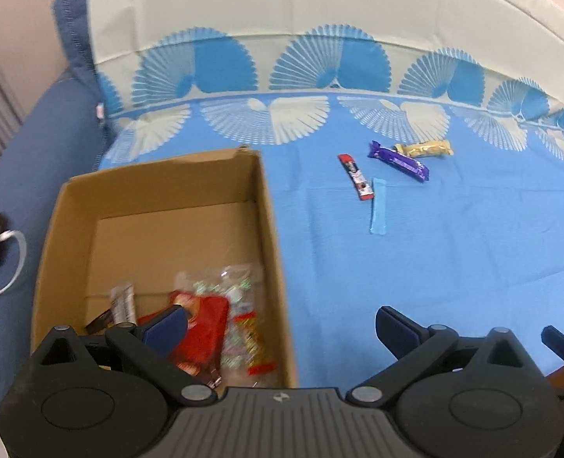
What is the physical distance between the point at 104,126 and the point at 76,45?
0.199 meters

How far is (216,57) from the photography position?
0.493 metres

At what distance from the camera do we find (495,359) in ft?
0.225

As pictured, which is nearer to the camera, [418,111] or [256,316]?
[256,316]

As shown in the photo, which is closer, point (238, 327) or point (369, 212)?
point (238, 327)

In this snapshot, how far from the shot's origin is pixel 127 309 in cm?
31.9

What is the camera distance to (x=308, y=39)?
1.602 feet

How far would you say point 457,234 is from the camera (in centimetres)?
42.2

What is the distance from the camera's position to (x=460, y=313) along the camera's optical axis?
1.163 feet

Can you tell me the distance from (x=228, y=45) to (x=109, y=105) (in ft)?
0.904

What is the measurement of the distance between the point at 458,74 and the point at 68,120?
85.2 centimetres

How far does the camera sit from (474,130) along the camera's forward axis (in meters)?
0.556

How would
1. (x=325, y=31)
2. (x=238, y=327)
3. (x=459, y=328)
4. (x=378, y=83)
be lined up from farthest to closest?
(x=378, y=83), (x=325, y=31), (x=459, y=328), (x=238, y=327)

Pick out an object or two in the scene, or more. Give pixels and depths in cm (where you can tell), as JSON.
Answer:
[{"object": "light blue strip", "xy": [377, 206], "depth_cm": 44.9}, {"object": "purple bar", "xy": [399, 165], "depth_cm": 48.0}, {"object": "red pouch", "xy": [203, 327], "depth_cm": 30.5}, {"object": "open cardboard box", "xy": [269, 226], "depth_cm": 29.2}, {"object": "red stick", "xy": [355, 176], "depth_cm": 47.4}, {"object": "white cable", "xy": [22, 252]}]

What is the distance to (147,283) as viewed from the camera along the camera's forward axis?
0.353m

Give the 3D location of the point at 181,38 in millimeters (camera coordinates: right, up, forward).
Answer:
(-194, 370, 448)

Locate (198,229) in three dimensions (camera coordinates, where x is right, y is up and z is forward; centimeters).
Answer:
(-11.8, 0.0, 39.8)

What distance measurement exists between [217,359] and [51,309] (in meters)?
0.212
